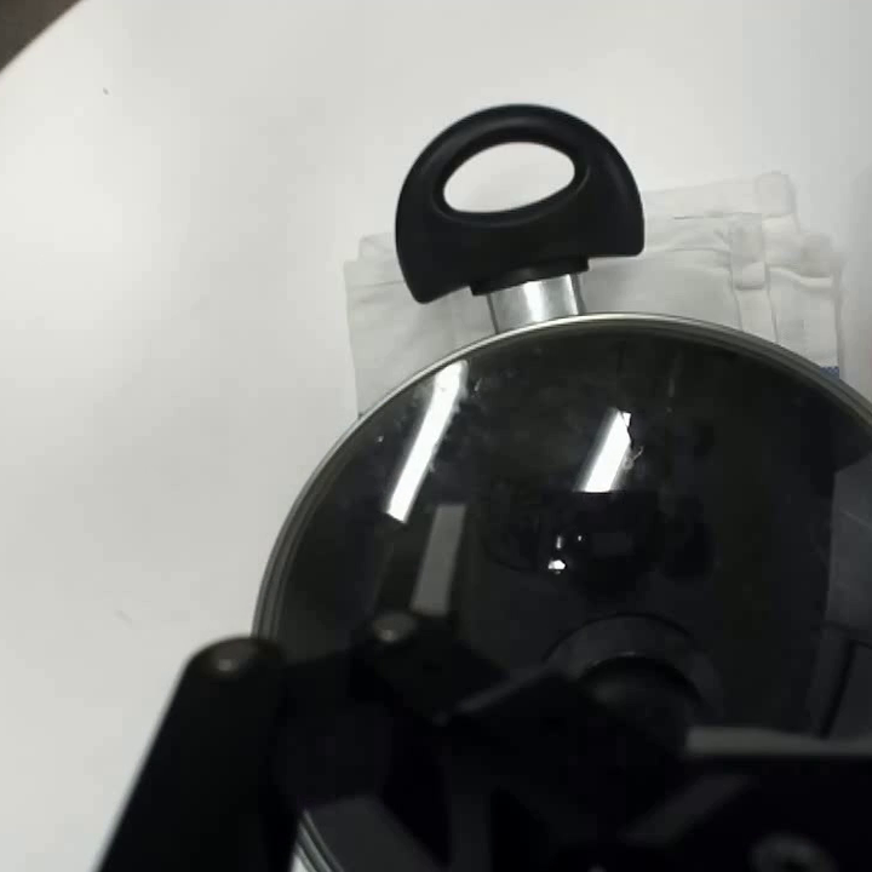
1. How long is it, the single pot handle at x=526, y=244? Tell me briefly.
7.9 centimetres.
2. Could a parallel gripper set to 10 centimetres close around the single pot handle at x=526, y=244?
yes
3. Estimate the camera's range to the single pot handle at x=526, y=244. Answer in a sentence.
I'd say 29.2 centimetres.
